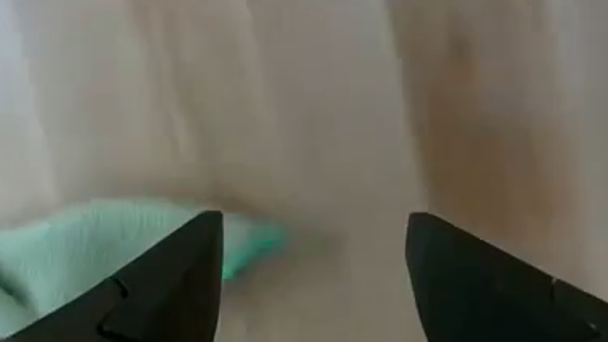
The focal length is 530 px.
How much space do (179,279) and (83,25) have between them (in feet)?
0.478

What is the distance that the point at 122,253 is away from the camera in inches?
7.01

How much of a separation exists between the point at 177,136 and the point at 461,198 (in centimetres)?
9.9

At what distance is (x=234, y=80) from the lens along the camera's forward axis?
178 mm

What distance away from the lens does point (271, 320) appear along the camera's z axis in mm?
190

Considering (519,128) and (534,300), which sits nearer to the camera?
(534,300)

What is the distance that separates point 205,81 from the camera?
180mm

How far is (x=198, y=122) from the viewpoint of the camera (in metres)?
0.183

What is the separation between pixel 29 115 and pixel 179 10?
0.073 m

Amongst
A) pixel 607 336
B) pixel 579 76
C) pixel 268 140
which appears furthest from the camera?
pixel 268 140

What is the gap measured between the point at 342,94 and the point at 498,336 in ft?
0.360

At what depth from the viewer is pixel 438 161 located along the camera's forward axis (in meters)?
0.170

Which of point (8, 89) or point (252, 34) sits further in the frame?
point (8, 89)

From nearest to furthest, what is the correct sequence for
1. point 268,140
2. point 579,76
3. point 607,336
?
point 607,336
point 579,76
point 268,140

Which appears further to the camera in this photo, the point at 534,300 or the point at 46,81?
the point at 46,81

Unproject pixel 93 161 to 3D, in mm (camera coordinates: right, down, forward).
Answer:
(-80, -4, 193)

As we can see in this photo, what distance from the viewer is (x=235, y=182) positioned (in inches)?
7.25

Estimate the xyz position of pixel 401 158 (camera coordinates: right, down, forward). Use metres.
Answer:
(0.031, -0.004, 0.172)

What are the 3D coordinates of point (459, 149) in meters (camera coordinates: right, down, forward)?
(0.049, -0.007, 0.168)

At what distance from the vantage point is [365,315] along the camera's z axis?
0.184 meters

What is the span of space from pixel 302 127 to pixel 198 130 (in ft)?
0.122

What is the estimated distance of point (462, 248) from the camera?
8.9cm

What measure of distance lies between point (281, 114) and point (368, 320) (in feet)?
0.251
